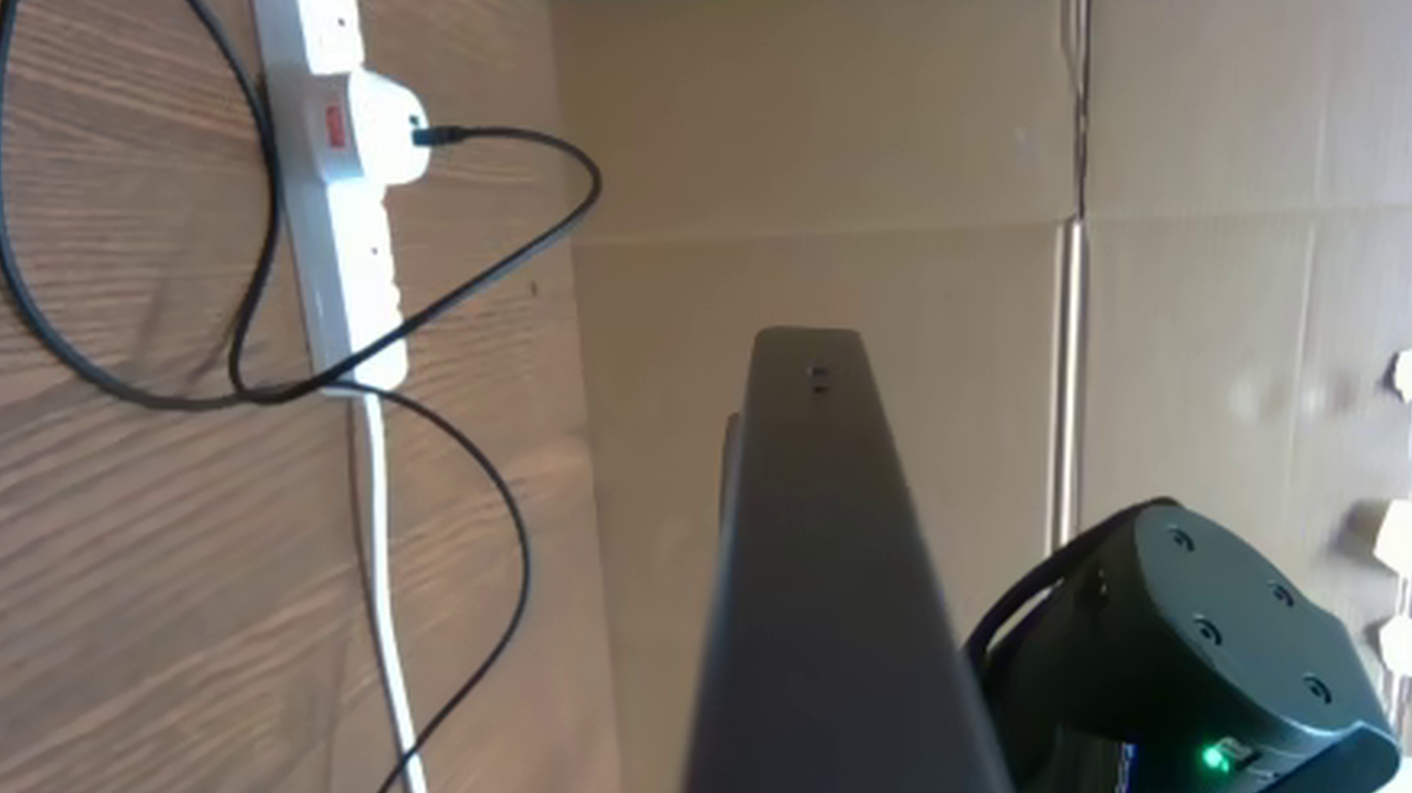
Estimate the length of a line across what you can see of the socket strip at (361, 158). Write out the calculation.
Physical size ~ 6.8 cm
Edge pixels: (282, 171), (425, 148)
Size in pixels = sqrt((425 - 282)**2 + (171 - 148)**2) = 145 px
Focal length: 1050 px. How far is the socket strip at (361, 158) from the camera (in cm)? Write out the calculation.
Distance = focal length * physical size / size in pixels = 1050 * 6.8 / 145 = 49.2 cm
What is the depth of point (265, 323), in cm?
48.7
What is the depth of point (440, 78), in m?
0.68
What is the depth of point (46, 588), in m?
0.36
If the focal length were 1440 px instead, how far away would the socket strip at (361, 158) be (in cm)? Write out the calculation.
Distance = focal length * physical size / size in pixels = 1440 * 6.8 / 145 = 67.5 cm
